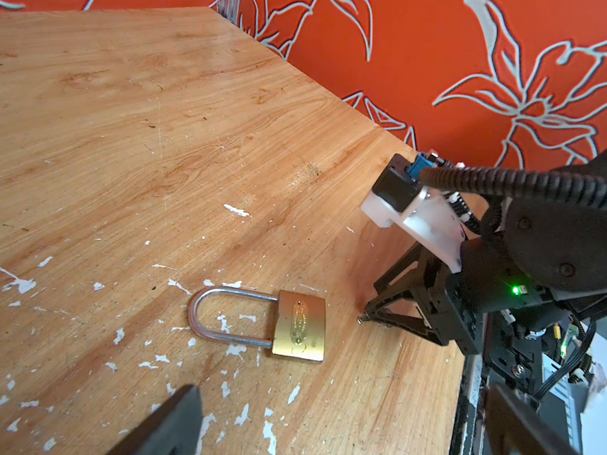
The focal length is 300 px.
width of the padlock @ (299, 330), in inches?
Around 2 inches.
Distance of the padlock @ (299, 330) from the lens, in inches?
Around 10 inches.
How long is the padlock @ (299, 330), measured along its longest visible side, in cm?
Around 12 centimetres.
